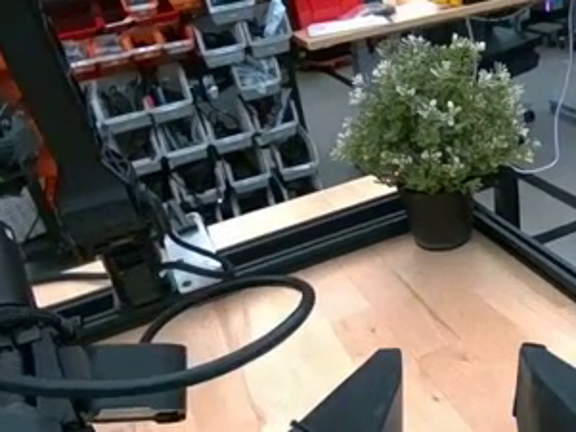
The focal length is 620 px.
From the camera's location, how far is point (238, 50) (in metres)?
2.09

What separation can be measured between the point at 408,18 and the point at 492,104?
1.68 meters

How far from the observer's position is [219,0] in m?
2.04

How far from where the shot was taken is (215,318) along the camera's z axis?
64.4 cm

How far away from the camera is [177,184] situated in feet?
7.41

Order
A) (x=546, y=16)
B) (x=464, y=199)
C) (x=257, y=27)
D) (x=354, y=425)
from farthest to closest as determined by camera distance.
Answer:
(x=546, y=16) → (x=257, y=27) → (x=464, y=199) → (x=354, y=425)

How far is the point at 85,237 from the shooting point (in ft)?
1.98

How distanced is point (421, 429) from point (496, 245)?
264 millimetres

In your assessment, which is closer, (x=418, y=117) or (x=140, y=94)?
(x=418, y=117)

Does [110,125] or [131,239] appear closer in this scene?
[131,239]

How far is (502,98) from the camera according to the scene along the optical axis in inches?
22.64

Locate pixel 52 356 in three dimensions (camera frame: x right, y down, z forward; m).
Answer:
(-0.101, 0.062, 0.285)

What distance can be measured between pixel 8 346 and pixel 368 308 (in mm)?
376

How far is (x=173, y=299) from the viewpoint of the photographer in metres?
0.67

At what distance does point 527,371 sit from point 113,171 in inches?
21.12

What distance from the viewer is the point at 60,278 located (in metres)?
0.77

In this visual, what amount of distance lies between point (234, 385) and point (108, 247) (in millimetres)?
192

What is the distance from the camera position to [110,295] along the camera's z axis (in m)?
0.69

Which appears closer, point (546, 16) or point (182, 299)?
point (182, 299)

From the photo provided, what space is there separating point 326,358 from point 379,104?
0.24m

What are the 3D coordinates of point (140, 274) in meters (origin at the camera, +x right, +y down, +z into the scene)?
(-0.144, 0.060, 0.651)

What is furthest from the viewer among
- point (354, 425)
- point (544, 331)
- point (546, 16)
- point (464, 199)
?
point (546, 16)

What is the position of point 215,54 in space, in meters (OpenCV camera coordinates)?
(-0.219, -0.513, 2.091)
